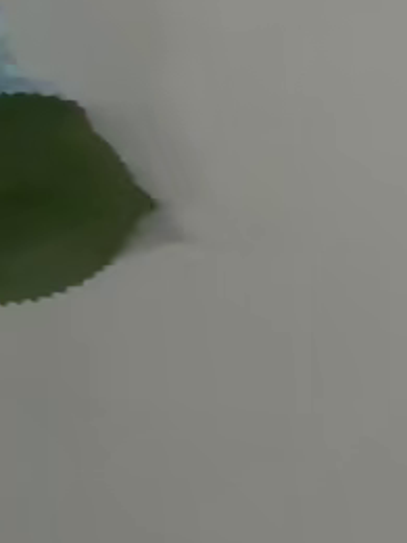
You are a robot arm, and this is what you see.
Q: Please report the distance between the lens and the spot at [36, 149]. Roughly is fine.
A: 311 millimetres
Q: Estimate the camera's range to the spot at [387, 326]. Roughly is fine.
A: 281 millimetres
Q: Quick one: depth of the spot at [286, 207]? Roughly is fine.
A: 303 millimetres
Q: How far is the spot at [15, 134] from where the picture was taken? Roughly is fine.
A: 307 millimetres
Q: Estimate the true distance between the spot at [15, 134] and the spot at [387, 326]. Roughly is fine.
A: 148 millimetres
Q: How far back from the lens is the spot at [314, 349]? Roughly is fine.
A: 287 millimetres
Q: Does the spot at [201, 406] lie beyond 610 millimetres of the camera? Return a boolean.
A: false
